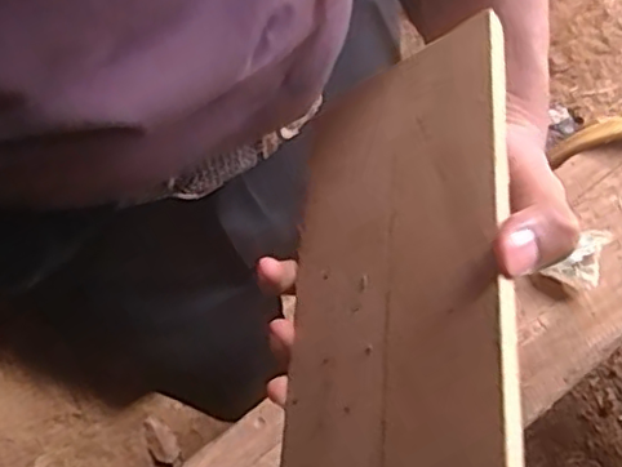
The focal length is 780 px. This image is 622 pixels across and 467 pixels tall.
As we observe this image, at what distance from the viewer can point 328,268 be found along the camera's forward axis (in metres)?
0.35

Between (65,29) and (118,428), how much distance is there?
3.767ft

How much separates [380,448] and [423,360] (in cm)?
3.6

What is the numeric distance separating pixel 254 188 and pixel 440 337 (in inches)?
10.24

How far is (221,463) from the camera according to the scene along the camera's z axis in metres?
0.57

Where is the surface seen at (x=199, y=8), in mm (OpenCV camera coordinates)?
(-45, -93, 348)

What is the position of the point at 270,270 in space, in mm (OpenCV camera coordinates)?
(-17, 17, 351)

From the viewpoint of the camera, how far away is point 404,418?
0.27 m

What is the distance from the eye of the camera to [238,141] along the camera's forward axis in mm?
448

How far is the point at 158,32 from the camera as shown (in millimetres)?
344

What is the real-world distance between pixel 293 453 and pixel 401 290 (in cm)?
8.1

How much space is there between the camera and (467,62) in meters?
0.34

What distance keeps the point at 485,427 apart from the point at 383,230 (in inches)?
4.46

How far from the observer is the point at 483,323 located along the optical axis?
0.27 m

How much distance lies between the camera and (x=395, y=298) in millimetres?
308

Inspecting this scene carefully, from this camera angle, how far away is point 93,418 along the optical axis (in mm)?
1346

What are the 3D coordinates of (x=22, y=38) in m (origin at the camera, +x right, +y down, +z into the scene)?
(-0.094, -0.063, 0.280)
